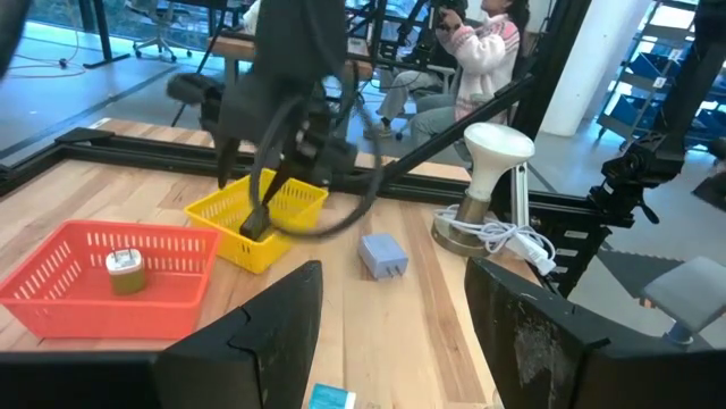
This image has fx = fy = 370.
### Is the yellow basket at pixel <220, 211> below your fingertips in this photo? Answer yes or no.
no

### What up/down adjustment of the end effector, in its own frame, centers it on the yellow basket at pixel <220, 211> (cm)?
down: 10.9cm

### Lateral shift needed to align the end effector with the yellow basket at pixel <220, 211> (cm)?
left: 19.7cm

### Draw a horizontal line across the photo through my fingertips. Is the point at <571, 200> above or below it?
above

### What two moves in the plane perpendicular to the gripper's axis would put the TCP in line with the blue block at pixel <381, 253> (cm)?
right: 0.9cm, down: 15.5cm

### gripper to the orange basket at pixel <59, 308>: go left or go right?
left

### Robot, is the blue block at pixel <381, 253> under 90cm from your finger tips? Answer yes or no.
yes

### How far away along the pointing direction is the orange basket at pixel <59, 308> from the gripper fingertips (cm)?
14.8cm

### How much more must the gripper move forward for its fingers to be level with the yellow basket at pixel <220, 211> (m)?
0.342m

